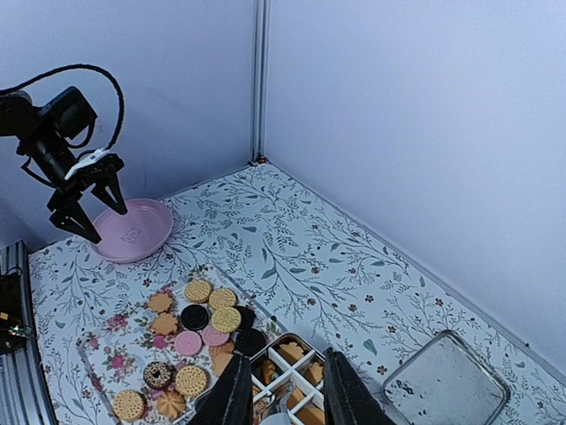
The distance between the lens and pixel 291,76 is 27.8in.
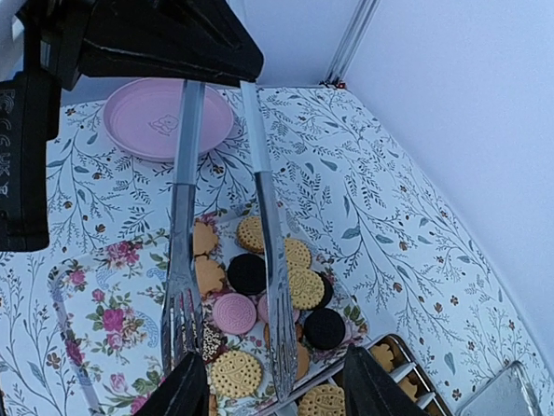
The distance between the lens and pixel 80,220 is 12.6in.
